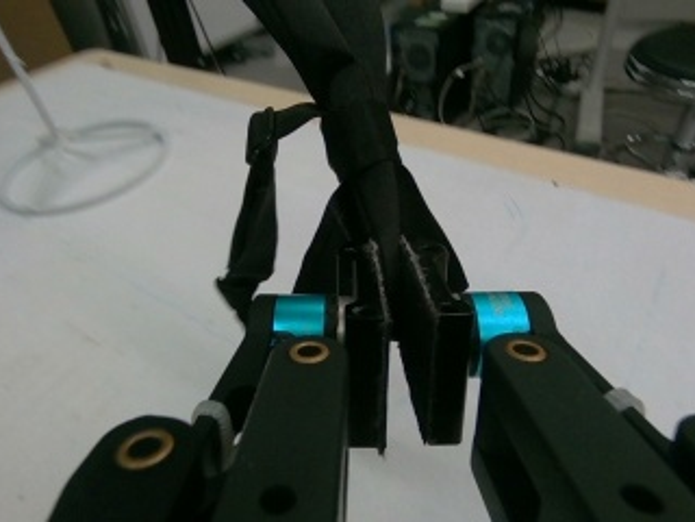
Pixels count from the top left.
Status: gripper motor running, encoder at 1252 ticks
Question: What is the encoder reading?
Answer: 1252 ticks

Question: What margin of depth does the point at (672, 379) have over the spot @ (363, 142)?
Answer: The point at (672, 379) sits 91 mm further back.

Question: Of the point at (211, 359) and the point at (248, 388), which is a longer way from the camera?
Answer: The point at (211, 359) is farther.

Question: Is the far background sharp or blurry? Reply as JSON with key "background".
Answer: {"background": "blurry"}

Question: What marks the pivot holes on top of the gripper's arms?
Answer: brass-coloured rings

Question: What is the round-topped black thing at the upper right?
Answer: a stool

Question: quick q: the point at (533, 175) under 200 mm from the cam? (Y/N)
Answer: N

